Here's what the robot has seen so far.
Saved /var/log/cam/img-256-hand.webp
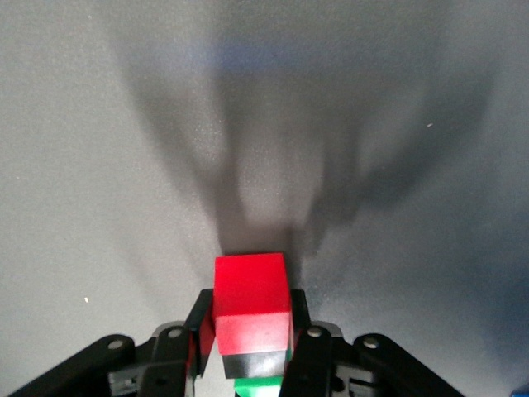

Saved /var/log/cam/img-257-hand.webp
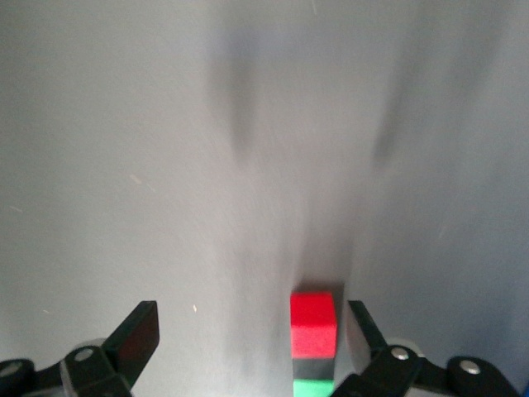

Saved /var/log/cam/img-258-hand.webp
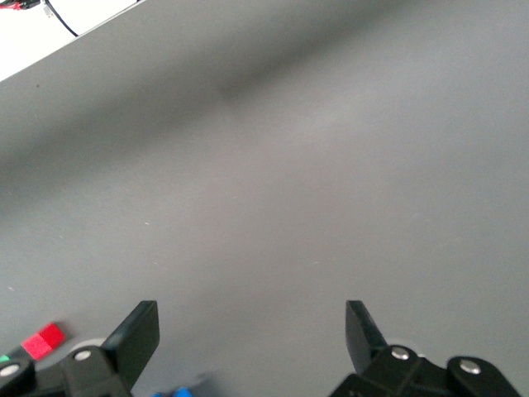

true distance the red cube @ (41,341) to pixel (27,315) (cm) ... 6.3
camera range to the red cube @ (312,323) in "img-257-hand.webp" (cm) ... 24.3
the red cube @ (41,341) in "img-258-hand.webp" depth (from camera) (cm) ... 52.7
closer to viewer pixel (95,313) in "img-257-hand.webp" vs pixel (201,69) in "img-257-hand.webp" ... pixel (201,69) in "img-257-hand.webp"
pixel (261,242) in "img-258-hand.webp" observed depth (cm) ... 55.0
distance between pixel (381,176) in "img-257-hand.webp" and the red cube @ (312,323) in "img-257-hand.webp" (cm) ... 12.1
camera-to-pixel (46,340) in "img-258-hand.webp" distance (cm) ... 53.0
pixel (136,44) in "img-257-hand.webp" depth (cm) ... 19.2
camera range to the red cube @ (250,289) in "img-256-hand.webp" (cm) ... 14.8
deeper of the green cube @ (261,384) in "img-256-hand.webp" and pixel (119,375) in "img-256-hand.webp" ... green cube @ (261,384) in "img-256-hand.webp"
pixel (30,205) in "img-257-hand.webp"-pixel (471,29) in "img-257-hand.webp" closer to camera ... pixel (471,29) in "img-257-hand.webp"
